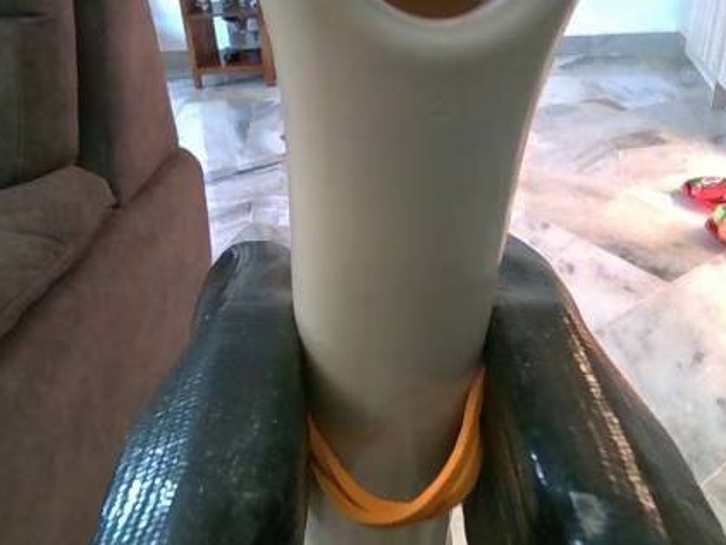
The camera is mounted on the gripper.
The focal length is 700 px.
[request] Which is the closer of the two, the surface at <436, 403> or the surface at <162, 260>? Answer in a sentence.
[reply] The nearer to the camera, of the surface at <436, 403> and the surface at <162, 260>, is the surface at <436, 403>.
[request] Now determine: the surface at <66, 224> or the surface at <436, 440>, which is farther from the camera? Answer in a sentence.
[reply] Out of the surface at <66, 224> and the surface at <436, 440>, the one further from the camera is the surface at <66, 224>.
[request] Depth estimate for the surface at <319, 451>, please. Answer in a sentence.
[reply] The camera is separated from the surface at <319, 451> by 3.0 in.
[request] Looking at this photo, what's the depth of the surface at <332, 282>? Answer in a sentence.
[reply] Judging by eye, the surface at <332, 282> is 2.5 in from the camera.
